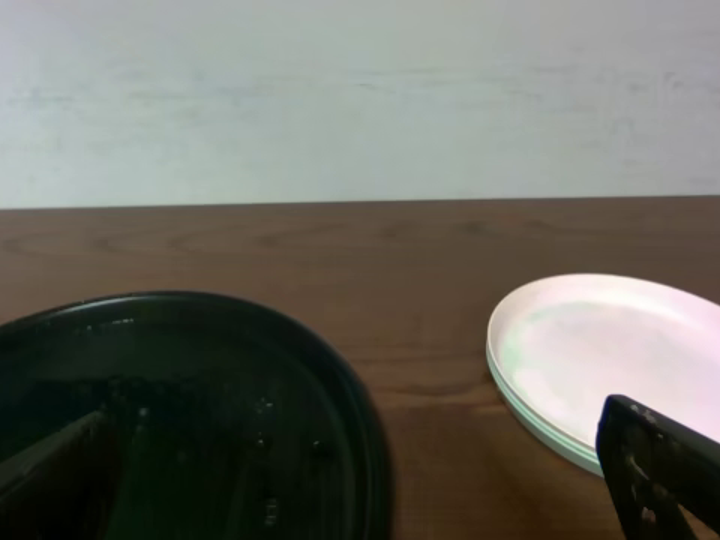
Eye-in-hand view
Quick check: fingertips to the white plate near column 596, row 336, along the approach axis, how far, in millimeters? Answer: Around 235 millimeters forward.
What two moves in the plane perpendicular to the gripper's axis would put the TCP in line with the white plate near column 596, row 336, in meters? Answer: It's 0.186 meters right and 0.124 meters down.
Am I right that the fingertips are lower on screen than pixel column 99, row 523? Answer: No.
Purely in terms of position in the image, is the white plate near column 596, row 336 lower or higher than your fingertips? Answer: The white plate near column 596, row 336 is higher in the image.
